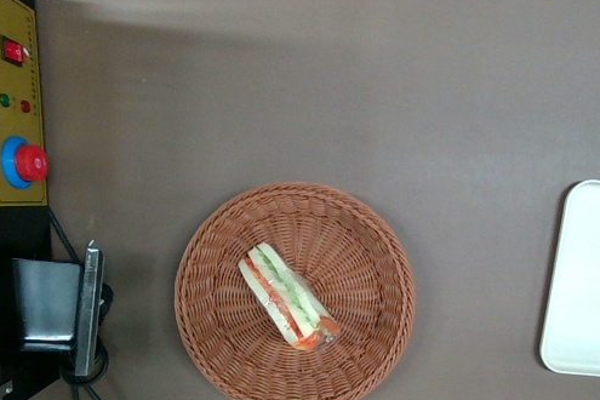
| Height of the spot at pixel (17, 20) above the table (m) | 0.05 |
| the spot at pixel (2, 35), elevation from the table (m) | 0.08 |
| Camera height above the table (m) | 0.62 |
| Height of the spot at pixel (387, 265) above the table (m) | 0.04 |
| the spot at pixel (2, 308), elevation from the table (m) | 0.10 |
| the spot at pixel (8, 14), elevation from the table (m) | 0.07 |
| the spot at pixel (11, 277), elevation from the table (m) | 0.08 |
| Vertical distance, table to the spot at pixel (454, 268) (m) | 0.00 |
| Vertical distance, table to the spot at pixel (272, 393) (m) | 0.04 |
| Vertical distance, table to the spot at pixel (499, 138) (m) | 0.00 |
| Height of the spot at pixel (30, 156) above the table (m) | 0.06 |
